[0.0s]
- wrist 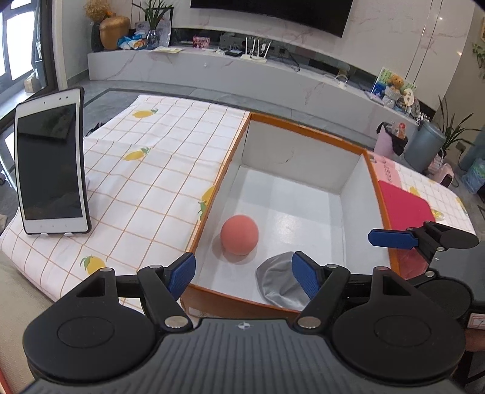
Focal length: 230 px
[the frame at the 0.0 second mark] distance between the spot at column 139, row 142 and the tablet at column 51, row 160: 9 inches
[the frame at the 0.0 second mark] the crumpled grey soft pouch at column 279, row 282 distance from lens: 11 inches
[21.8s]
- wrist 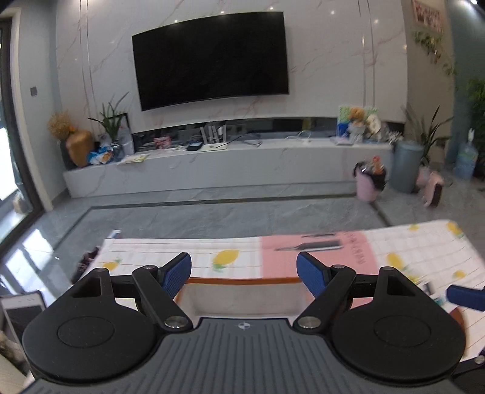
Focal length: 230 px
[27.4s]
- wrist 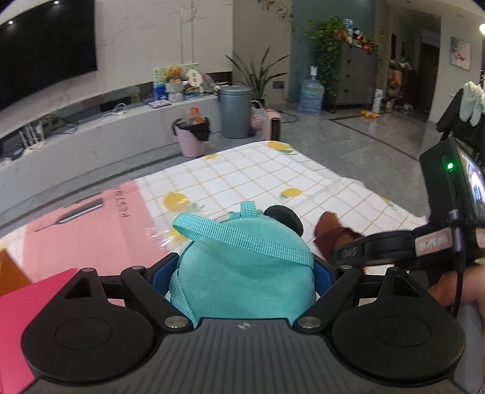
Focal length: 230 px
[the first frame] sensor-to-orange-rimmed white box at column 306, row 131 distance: 14 inches
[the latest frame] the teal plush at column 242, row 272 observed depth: 4 inches
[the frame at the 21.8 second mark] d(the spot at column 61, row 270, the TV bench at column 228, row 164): 55 inches
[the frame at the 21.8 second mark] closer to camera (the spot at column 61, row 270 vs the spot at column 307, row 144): the spot at column 61, row 270
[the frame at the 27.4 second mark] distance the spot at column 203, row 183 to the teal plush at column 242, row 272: 14 inches
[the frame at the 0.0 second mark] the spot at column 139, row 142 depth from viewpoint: 17 inches
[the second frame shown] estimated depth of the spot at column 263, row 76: 57 inches
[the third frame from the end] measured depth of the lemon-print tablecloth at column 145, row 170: 15 inches
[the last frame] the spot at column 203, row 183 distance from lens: 17 inches
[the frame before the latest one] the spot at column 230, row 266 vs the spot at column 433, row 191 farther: the spot at column 433, row 191
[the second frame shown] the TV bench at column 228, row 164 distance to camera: 65 inches
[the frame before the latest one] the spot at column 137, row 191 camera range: 71 inches
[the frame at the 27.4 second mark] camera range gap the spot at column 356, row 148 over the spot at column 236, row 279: 59 inches
